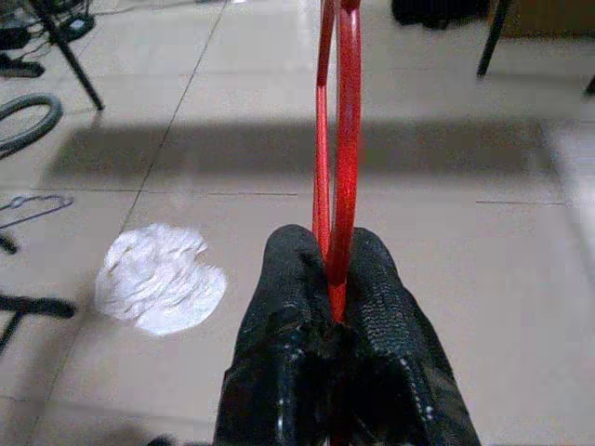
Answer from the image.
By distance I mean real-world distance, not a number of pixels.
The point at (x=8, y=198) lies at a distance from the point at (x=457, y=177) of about 123.2 centimetres.
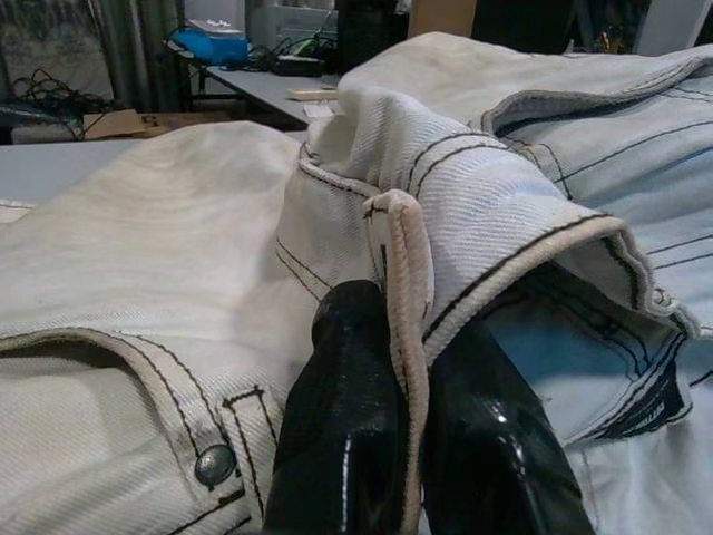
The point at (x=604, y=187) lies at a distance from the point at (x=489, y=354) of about 9.2 centimetres.
